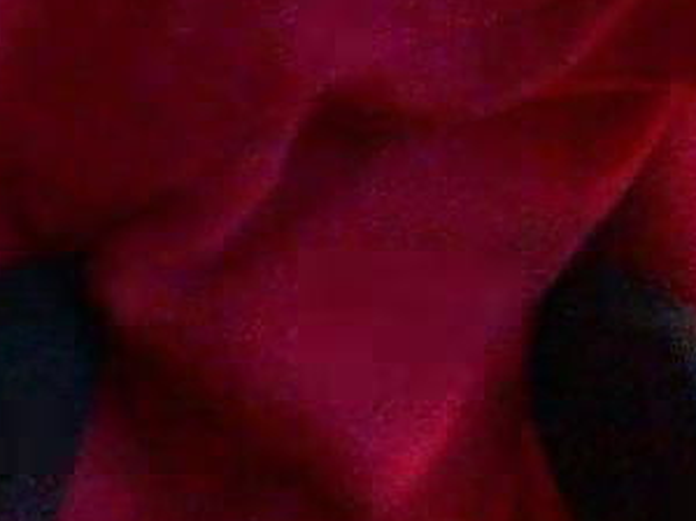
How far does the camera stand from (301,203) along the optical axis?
0.265 ft

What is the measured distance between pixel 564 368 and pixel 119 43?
0.158 ft

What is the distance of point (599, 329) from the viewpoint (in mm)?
85

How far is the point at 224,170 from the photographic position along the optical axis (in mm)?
77

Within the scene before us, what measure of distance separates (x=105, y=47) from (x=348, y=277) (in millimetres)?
28

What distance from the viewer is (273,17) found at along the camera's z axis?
7.1 centimetres

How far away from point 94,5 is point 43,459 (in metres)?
0.038

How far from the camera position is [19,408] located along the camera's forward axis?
75 mm

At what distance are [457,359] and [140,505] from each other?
0.035 m

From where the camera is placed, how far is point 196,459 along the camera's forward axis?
3.55 inches

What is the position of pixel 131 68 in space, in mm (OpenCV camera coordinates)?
(-18, -16, 76)

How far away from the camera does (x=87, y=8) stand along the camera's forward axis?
75 millimetres

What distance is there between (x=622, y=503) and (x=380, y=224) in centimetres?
2.9

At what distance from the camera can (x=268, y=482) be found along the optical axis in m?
0.088

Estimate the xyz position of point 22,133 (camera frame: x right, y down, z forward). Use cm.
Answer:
(-2.9, -1.1, 8.1)

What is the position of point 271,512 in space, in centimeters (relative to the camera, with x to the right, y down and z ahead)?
(-0.7, 2.3, 8.9)

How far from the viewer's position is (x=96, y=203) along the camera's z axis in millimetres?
82

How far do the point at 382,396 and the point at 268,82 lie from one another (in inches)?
1.13
